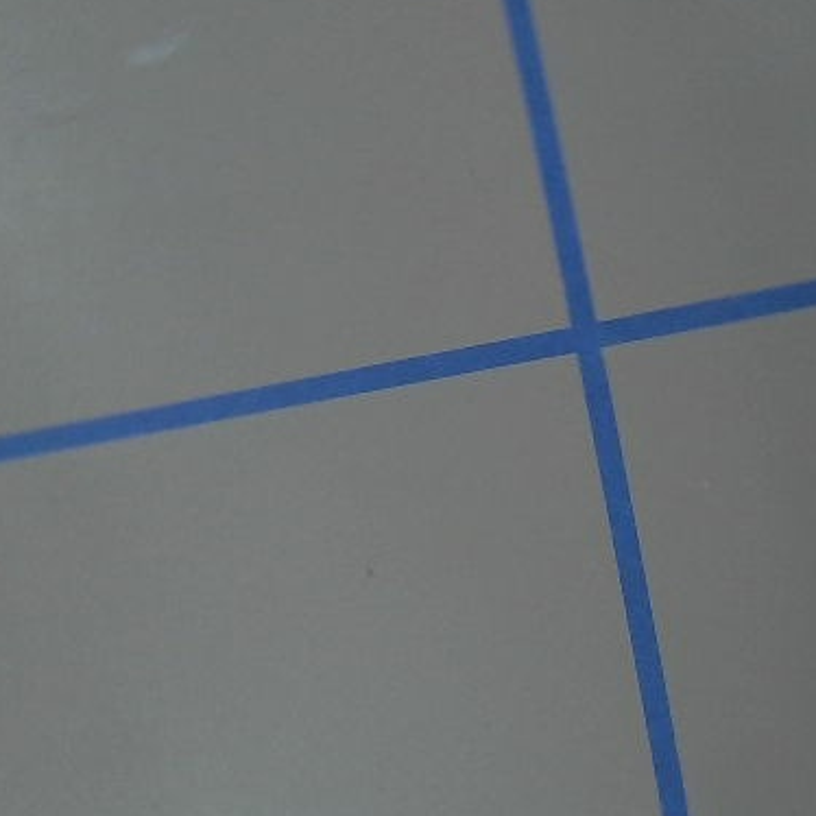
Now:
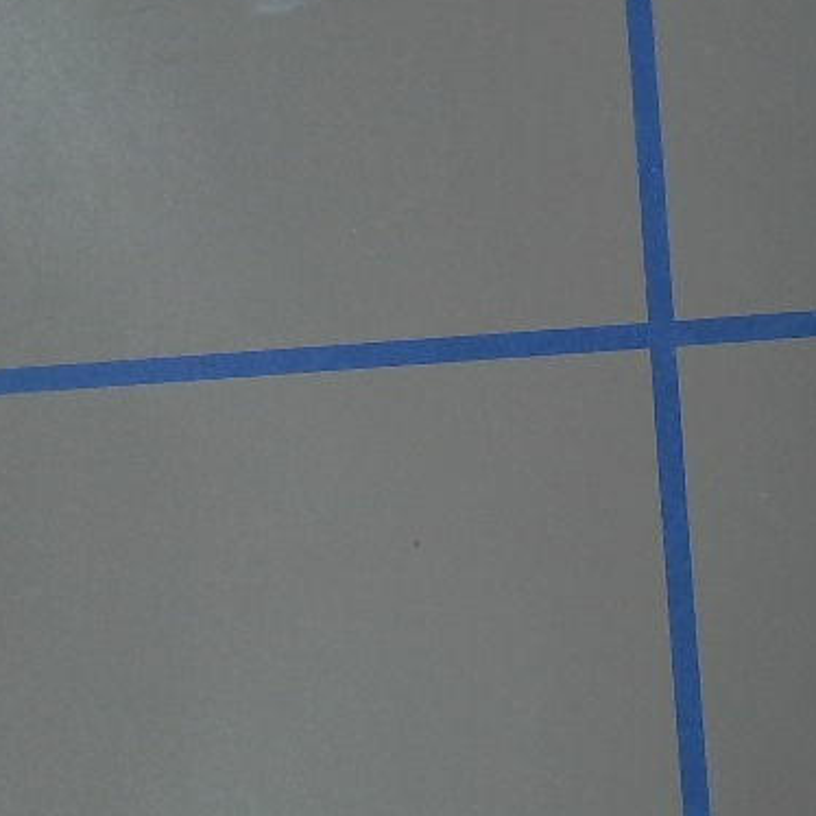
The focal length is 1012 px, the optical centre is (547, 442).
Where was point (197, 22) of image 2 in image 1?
[79, 76]
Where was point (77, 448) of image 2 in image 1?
[18, 520]
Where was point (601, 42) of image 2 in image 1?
[489, 49]
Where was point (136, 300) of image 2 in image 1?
[56, 365]
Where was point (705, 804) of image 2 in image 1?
[682, 792]
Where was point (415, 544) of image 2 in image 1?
[367, 575]
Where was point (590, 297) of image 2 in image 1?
[510, 309]
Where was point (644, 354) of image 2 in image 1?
[572, 359]
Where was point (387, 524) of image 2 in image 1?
[337, 559]
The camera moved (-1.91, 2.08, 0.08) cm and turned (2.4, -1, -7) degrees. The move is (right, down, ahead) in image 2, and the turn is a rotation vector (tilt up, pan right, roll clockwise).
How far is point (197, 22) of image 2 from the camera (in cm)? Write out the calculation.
In image 1: (79, 76)
Lens distortion: small
Without the rotation = (79, 76) rotated by (-2.4, 1, 7) degrees = (151, 74)
Shift in y = 74 - 22 = 52 px
Pixels from centre = 74 - 442 = -368 px
Depth = (focal length * move down - pixels from centre * move ahead) / shift = (1012 * 2.08 - (-368) * 0.08) / 52 = (2104.96 - (-29.44)) / 52 = 2134.4 / 52 = 41.0 cm
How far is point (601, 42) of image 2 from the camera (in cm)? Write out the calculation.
In image 1: (489, 49)
Lens distortion: small
Without the rotation = (489, 49) rotated by (-2.4, 1, 7) degrees = (552, 94)
Shift in y = 94 - 42 = 52 px
Pixels from centre = 94 - 442 = -348 px
Depth = (focal length * move down - pixels from centre * move ahead) / shift = (1012 * 2.08 - (-348) * 0.08) / 52 = (2104.96 - (-27.84)) / 52 = 2132.8 / 52 = 41.0 cm
